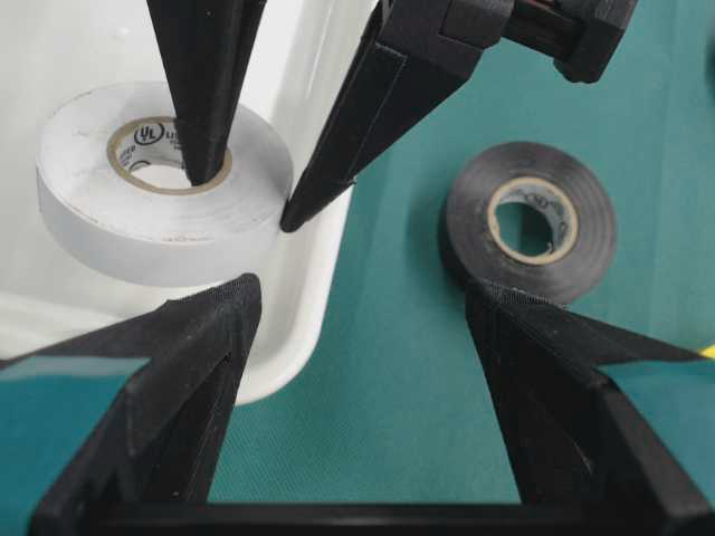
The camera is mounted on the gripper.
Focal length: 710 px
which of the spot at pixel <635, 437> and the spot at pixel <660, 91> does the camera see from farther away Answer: spot at pixel <660, 91>
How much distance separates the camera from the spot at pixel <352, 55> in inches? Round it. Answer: 11
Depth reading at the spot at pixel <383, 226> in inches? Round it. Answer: 11
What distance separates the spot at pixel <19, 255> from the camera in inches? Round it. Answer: 11
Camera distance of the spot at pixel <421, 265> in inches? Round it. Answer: 11
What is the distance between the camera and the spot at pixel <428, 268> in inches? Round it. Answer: 11
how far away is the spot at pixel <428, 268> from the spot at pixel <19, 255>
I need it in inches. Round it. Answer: 6
